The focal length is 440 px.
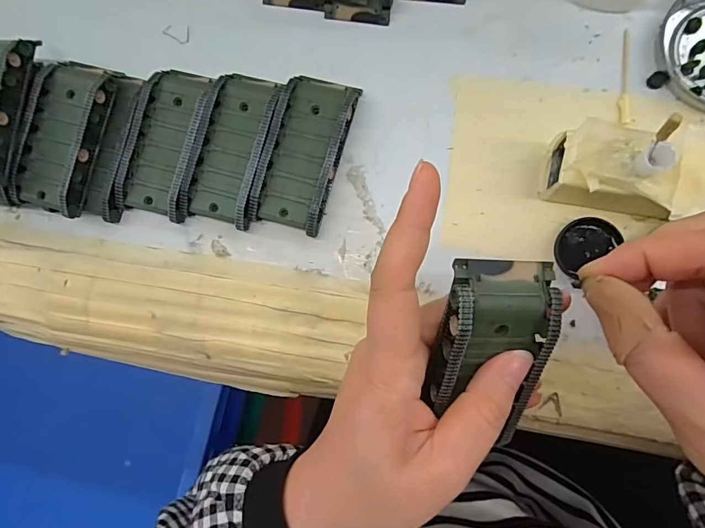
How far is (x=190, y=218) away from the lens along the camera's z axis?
28.8 cm

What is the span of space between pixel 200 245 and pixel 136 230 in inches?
1.87

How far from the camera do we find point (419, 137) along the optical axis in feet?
0.900

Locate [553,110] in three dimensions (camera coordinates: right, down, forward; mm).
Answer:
(121, -92, 266)

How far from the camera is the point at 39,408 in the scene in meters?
0.598

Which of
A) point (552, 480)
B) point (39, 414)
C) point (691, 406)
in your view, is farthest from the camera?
point (39, 414)

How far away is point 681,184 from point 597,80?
3.33 inches

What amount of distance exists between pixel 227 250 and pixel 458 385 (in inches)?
6.67

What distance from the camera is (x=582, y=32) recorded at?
0.270 m

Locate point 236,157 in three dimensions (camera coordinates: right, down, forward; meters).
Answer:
(-0.073, -0.067, 0.280)

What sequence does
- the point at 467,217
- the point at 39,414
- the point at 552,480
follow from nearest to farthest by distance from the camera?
the point at 467,217 < the point at 552,480 < the point at 39,414

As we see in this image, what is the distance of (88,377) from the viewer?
0.651 meters

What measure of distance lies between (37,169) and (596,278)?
31.9cm

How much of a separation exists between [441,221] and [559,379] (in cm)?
11.2

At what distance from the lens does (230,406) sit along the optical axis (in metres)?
0.434

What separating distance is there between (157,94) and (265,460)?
0.233 m

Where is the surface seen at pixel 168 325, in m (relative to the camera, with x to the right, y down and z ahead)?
(-0.114, 0.039, 0.272)

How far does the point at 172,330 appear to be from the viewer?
271 mm

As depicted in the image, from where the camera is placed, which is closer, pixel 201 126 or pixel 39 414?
pixel 201 126

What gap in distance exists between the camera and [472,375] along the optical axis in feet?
0.599

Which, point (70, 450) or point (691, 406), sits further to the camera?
point (70, 450)

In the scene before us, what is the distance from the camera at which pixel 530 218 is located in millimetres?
259
